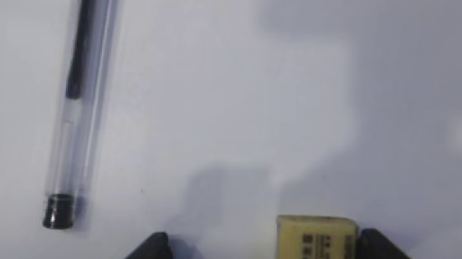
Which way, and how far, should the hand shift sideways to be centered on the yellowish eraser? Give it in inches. right 0.6
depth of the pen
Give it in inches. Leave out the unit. 4.9
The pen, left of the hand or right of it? left
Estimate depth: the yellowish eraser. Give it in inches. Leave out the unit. 4.5
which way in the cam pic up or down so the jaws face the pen up
